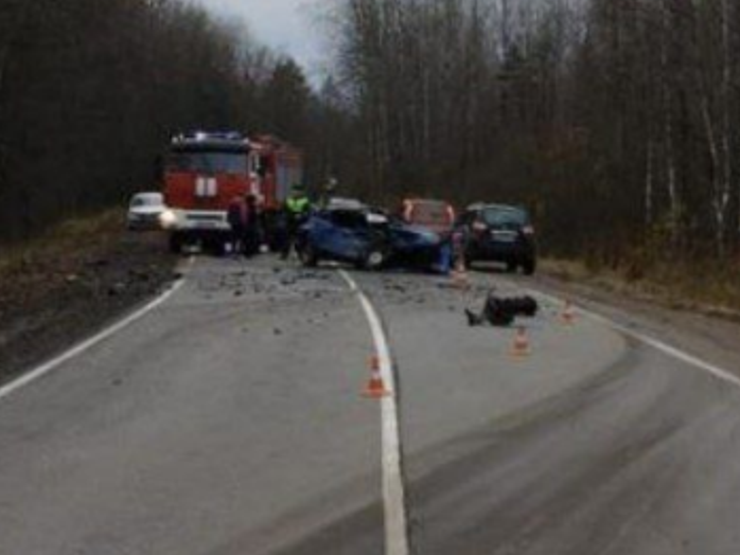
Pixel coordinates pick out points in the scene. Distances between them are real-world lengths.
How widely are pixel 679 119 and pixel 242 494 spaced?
3485cm

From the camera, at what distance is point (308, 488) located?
9925mm

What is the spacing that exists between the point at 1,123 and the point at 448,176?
94.5 ft

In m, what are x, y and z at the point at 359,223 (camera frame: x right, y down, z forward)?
(-0.24, -1.28, 37.84)

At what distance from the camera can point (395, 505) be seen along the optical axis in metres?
9.35

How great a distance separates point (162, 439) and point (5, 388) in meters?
3.80

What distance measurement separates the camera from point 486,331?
844 inches

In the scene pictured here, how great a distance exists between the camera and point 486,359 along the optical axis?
17876 mm

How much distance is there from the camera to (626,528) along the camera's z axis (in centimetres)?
872

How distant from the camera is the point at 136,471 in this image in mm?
10632

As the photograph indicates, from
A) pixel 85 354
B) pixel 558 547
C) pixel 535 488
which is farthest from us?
pixel 85 354

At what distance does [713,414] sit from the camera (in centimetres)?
1351

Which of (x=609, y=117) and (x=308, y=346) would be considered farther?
(x=609, y=117)

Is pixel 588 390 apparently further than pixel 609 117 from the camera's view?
No

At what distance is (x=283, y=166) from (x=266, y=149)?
2.81 metres

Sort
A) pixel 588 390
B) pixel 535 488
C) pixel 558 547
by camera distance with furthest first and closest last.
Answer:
1. pixel 588 390
2. pixel 535 488
3. pixel 558 547

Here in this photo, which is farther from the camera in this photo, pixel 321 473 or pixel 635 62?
pixel 635 62

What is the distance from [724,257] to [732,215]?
24.2 ft

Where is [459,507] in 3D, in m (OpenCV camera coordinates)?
(0.52, 1.34, 9.32)

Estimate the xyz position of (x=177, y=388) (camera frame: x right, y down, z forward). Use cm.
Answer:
(-178, 103, 1515)

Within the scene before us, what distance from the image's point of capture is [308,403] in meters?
14.0

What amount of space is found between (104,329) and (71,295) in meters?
6.49

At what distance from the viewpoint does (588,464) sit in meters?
10.9
